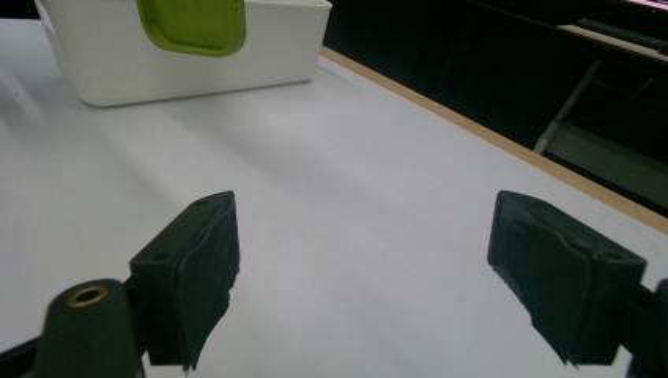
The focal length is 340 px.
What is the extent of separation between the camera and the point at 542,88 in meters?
1.497

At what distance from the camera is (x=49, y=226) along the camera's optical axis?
197 millimetres

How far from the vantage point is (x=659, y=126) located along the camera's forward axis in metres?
1.425

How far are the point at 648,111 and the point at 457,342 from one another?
179.1cm

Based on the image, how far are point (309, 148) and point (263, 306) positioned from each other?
171 millimetres

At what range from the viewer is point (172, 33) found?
211 millimetres

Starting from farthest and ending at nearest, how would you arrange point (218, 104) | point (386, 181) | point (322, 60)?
point (322, 60), point (218, 104), point (386, 181)

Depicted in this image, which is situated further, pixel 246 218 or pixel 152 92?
pixel 152 92

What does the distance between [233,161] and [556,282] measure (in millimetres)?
251

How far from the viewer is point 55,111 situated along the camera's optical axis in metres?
0.285

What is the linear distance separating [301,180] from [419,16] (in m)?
1.442

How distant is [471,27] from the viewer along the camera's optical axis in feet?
4.541

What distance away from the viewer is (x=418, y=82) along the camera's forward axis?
1.586 m

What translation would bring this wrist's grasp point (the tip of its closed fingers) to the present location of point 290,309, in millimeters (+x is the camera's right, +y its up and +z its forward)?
(-32, -59, 74)

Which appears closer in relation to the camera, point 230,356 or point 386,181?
point 230,356

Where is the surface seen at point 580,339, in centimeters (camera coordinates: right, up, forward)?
(4.6, -2.8, 6.3)

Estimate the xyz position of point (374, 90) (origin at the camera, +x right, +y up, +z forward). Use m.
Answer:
(0.057, 0.137, 0.477)

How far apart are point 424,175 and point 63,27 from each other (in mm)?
315

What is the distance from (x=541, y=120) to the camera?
154.8cm

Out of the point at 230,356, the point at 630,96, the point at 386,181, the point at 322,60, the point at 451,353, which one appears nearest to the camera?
the point at 230,356

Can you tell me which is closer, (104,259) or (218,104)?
(104,259)

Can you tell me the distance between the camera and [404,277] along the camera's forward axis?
22.0cm

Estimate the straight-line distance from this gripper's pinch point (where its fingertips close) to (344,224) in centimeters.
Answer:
13.8

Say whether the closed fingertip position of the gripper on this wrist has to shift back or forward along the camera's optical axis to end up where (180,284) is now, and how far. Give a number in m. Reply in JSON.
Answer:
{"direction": "back", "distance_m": 0.048}

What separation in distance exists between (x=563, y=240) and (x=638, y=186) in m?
1.806

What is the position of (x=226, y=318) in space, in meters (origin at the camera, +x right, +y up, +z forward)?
(-0.055, -0.067, 0.174)

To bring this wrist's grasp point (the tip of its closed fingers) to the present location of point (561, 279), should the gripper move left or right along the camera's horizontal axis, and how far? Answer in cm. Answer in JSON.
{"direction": "right", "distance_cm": 3.6}
